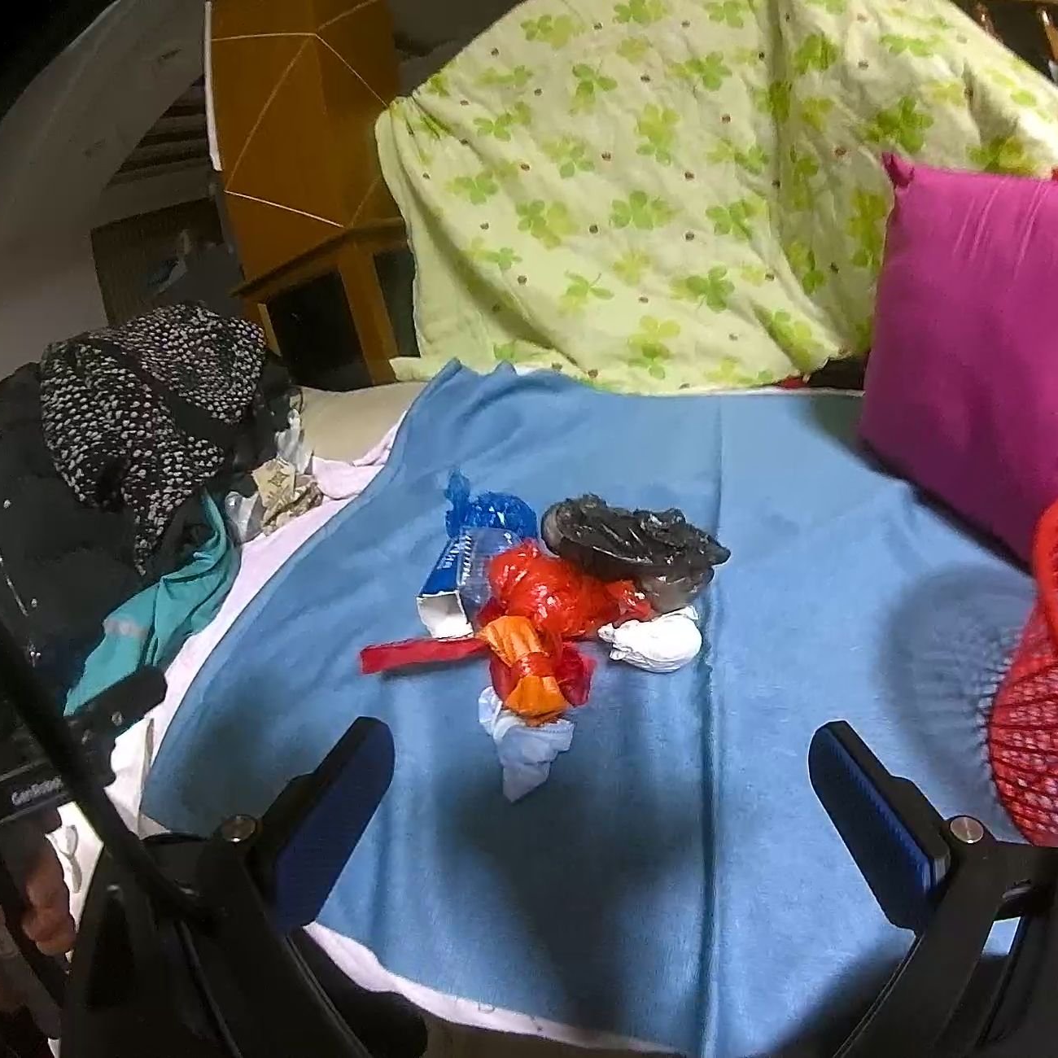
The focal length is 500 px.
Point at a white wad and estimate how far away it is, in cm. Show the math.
Position in the image: (657, 644)
Edge pixels: (609, 655), (701, 635)
Apparent size = √((701 - 609)² + (655 - 635)²) = 94 px
Real size ≈ 6.2 cm
Depth = focal length × real size / apparent size = 500 × 6.2 / 94 = 33.0 cm
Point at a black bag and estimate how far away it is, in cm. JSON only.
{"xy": [629, 542], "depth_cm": 30.8}
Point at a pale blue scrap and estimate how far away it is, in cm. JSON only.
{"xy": [528, 749], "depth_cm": 29.4}
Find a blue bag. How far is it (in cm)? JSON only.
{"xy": [483, 513], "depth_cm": 44.3}
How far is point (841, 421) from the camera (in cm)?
67.9
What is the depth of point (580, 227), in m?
0.869
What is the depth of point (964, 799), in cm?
21.3
